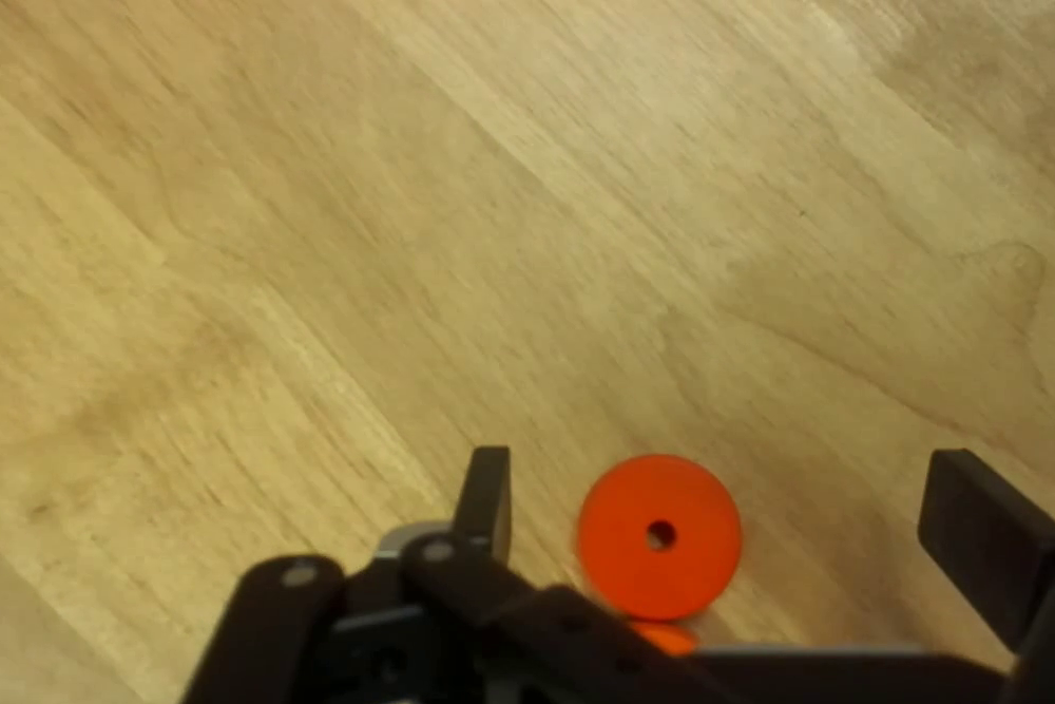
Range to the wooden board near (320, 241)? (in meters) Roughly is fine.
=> Somewhere near 0.19 meters.
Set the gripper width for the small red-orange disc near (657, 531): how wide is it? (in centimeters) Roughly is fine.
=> I'd put it at 4 centimeters.
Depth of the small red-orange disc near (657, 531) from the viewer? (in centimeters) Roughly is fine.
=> It's about 18 centimeters away.
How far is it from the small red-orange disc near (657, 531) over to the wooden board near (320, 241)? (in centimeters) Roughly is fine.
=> It's about 11 centimeters.
